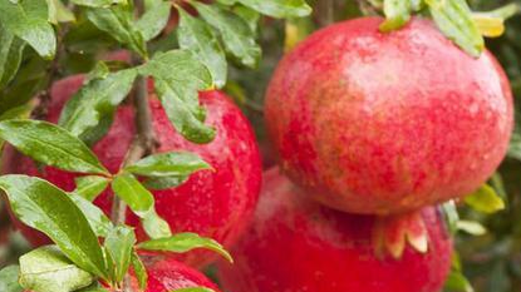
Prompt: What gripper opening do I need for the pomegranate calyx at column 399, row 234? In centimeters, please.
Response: 2.2 cm

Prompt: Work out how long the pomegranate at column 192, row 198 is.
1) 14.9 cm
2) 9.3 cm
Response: 2

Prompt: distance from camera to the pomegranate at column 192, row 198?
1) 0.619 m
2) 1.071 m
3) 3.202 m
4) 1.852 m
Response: 1

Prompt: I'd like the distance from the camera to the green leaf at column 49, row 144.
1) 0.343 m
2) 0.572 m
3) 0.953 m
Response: 2

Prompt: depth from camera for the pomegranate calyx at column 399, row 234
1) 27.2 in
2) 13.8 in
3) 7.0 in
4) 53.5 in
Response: 1

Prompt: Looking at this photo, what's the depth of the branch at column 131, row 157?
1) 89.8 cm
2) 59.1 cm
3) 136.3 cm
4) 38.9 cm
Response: 2

